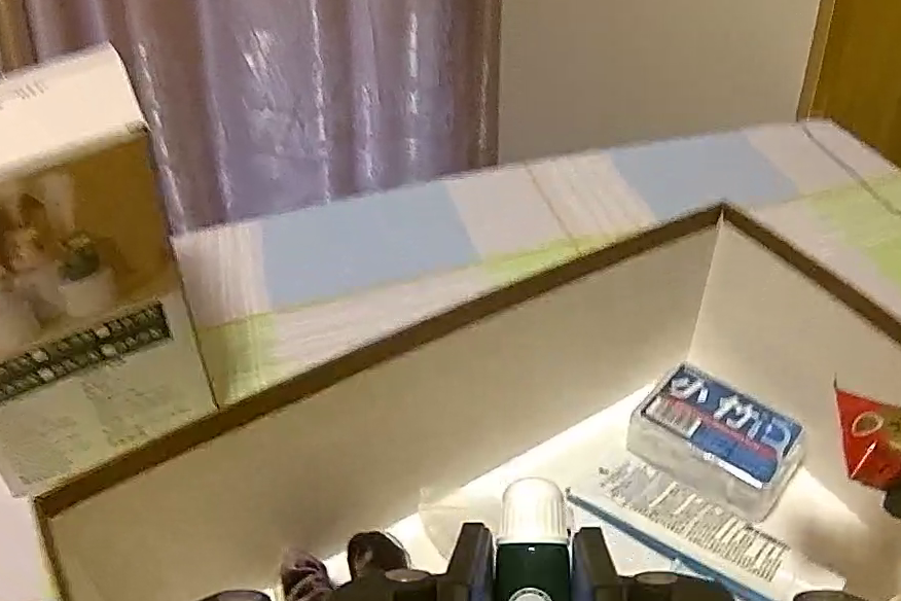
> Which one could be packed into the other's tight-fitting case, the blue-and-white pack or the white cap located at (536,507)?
The white cap
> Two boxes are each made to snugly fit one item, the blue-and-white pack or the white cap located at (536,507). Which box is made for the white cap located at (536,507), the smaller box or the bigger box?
The smaller box
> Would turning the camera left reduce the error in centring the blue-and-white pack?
No
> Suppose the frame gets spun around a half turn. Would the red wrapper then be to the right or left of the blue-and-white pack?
Left
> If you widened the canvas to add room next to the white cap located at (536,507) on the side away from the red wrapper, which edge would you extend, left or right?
Left
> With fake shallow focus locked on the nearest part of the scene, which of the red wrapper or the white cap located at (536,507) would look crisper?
The white cap
